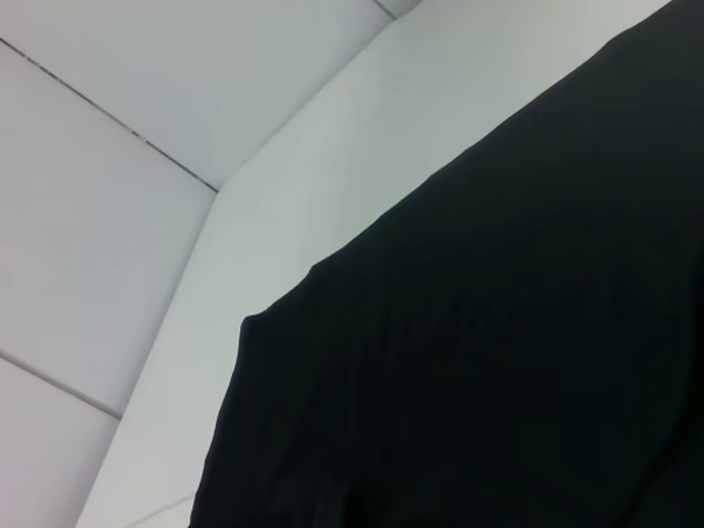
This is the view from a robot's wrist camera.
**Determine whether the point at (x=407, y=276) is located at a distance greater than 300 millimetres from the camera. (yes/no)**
yes

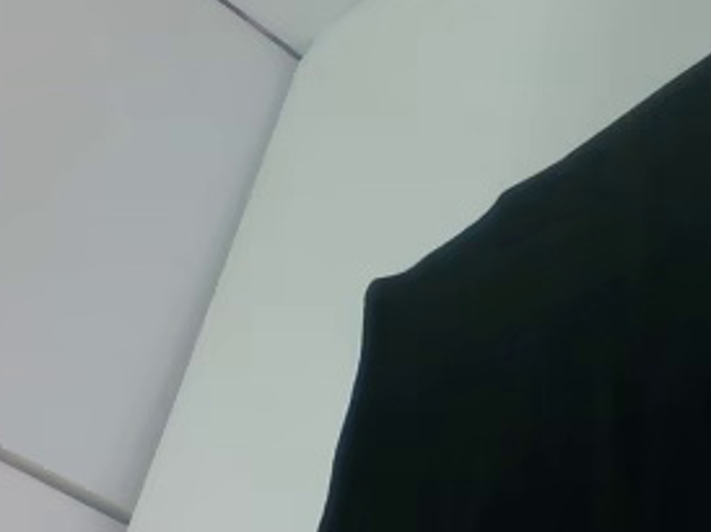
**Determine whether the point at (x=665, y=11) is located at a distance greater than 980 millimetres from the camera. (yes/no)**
no

